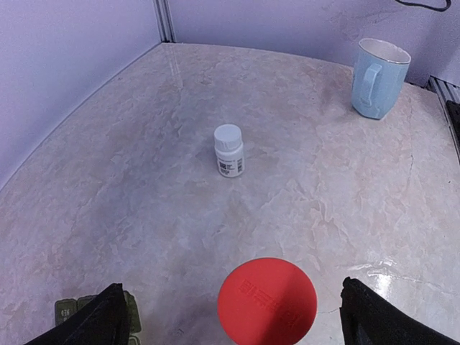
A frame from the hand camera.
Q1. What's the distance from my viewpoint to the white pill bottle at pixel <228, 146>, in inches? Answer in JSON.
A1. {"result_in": 10.6}

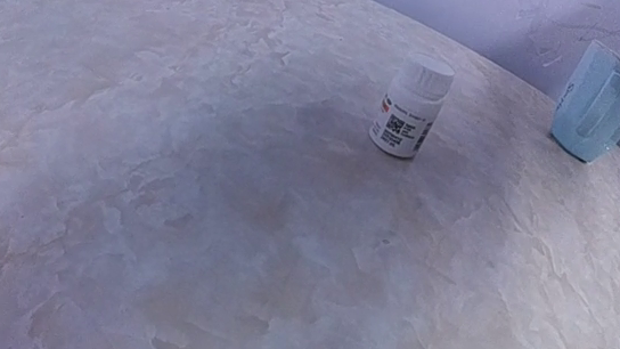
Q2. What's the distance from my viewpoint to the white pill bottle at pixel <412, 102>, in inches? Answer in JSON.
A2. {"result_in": 8.4}

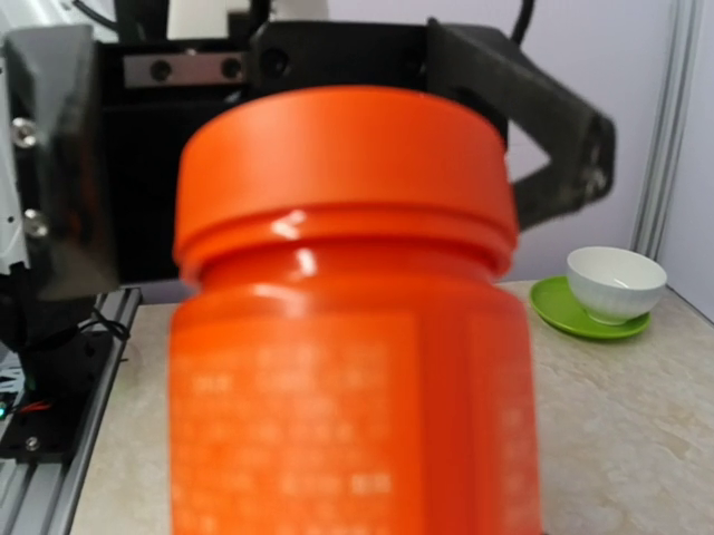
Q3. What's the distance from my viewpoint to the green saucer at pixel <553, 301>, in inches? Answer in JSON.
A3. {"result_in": 27.5}

